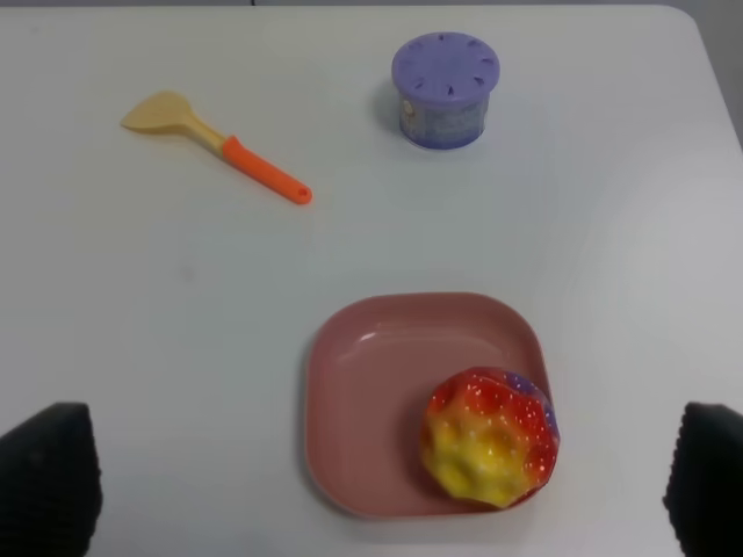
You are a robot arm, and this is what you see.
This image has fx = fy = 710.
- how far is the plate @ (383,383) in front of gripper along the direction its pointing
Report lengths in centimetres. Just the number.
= 25.0
